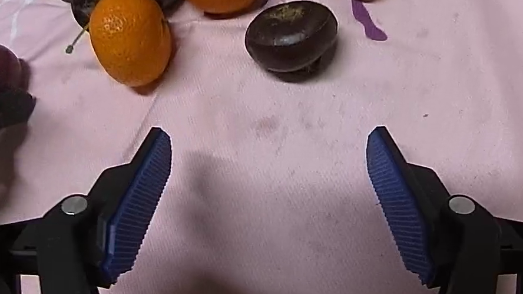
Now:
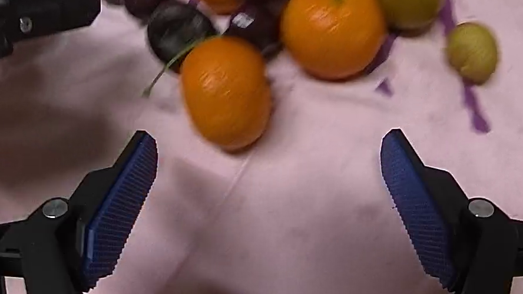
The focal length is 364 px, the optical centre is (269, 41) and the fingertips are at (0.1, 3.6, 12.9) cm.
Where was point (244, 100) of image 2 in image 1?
[137, 35]
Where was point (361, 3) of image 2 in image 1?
out of view
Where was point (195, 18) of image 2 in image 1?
out of view
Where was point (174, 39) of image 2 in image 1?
[91, 4]
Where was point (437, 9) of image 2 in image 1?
out of view
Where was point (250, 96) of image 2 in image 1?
[145, 33]
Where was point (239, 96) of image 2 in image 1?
[132, 32]
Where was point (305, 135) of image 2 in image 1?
[205, 66]
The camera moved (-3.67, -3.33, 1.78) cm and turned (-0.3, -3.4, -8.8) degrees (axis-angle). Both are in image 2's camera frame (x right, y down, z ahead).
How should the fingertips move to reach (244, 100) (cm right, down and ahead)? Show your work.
Match in image 1: (137, 35)
Lens distortion: small
Corrected for the turn = (137, 35) rotated by (0.3, 3.4, 8.8) degrees = (163, 15)
Shift in y = 15 - 100 = -85 px
Pixels from centre = 15 - 41 = -26 px
Depth = (focal length * move down - pixels from centre * move ahead) / shift = (364 * (-3.33) - (-26) * 1.78) / (-85) = (-1212.12 - (-46.28)) / (-85) = -1165.84 / (-85) = 13.7 cm
Right of the camera = (x - centre x) * depth / focal length = (244 - 269) * 13.7 / 364 = -0.9 cm
Down from the camera = (y - centre y) * depth / focal length = (100 - 41) * 13.7 / 364 = 2.2 cm
From the fingertips = (right, down, depth) - fingertips = (-0.9, 2.2, 13.7) - (0.1, 3.6, 12.9) = (-1.0, -1.4, 0.8) cm
Between the fingers? maybe
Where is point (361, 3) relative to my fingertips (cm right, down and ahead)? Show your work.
Match in image 1: out of view, so can't triangulate
Depth ≈ 14.8 cm
Right of the camera = (x - centre x) * depth / focal length = (361 - 269) * 14.8 / 364 = 3.7 cm
Down from the camera = (y - centre y) * depth / focal length = (3 - 41) * 14.8 / 364 = -1.5 cm
From the fingertips = (right, down, depth) - fingertips = (3.7, -1.5, 14.8) - (0.1, 3.6, 12.9) = (3.6, -5.1, 1.9) cm
Between the fingers? no
